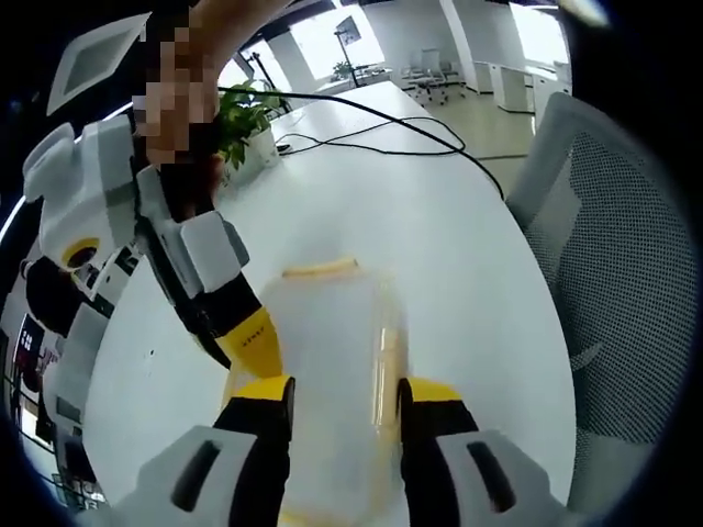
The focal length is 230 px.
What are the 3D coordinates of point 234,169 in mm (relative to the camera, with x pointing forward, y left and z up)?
(569, 329, 296)

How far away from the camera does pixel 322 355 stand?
0.206m

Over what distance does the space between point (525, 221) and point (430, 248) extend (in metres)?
0.145

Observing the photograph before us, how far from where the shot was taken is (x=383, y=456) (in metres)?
0.134

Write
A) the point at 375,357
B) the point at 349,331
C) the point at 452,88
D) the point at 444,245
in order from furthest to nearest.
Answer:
the point at 452,88, the point at 444,245, the point at 349,331, the point at 375,357

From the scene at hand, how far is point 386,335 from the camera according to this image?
198 mm

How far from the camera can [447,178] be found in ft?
1.006

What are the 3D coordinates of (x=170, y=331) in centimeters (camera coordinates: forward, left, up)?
(31.4, 31.4, -10.5)

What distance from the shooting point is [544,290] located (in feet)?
0.534

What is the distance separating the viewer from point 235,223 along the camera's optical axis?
0.450m

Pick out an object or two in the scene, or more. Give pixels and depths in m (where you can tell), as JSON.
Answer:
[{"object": "white table", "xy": [450, 242], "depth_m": 0.236}, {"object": "grey mesh chair", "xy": [622, 275]}, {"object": "clear plastic container", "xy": [330, 351]}, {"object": "potted plant", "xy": [236, 115], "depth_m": 0.460}]

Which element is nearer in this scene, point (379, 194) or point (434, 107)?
point (379, 194)

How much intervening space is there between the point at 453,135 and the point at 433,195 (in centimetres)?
24.2

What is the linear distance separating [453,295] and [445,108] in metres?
3.684

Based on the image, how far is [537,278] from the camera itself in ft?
0.564

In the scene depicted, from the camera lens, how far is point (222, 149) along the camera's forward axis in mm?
485

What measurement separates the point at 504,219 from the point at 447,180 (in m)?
0.112
